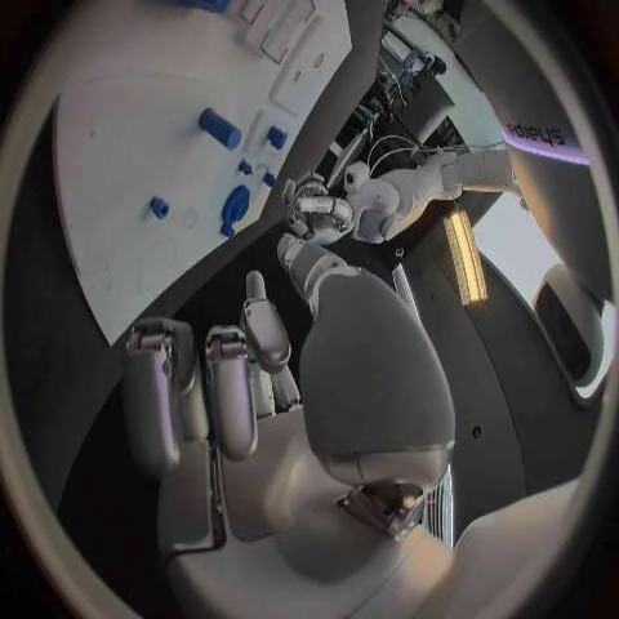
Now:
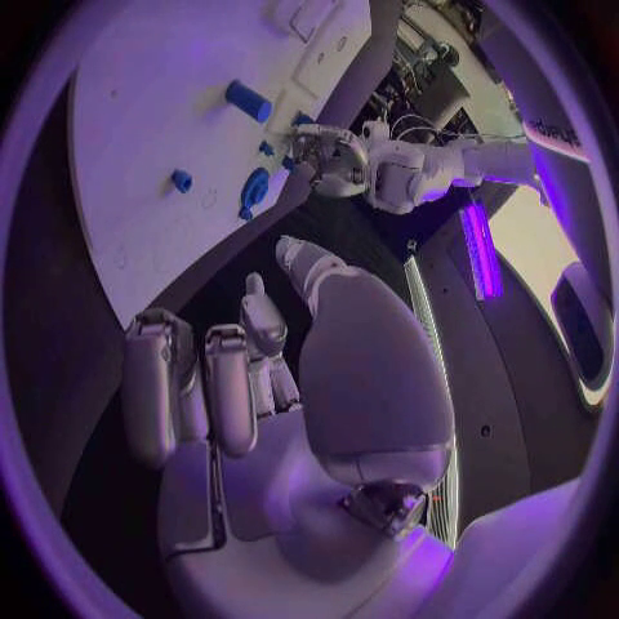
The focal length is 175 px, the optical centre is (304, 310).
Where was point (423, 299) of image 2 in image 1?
[412, 306]
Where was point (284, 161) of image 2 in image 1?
[265, 178]
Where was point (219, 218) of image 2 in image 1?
[201, 236]
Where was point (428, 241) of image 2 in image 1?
[415, 249]
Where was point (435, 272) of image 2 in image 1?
[422, 279]
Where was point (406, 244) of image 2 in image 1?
[394, 252]
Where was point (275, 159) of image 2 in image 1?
[255, 176]
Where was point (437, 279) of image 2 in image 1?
[425, 286]
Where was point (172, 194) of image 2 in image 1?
[151, 219]
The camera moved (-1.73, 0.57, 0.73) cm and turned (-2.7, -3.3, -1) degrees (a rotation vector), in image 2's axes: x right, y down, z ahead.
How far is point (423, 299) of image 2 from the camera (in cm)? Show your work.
Match in image 1: (412, 306)
Lens distortion: too large to triangulate
Estimated depth ≈ 182.2 cm
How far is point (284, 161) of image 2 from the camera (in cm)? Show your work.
Match in image 1: (265, 178)
Lens distortion: too large to triangulate
Estimated depth ≈ 29.3 cm
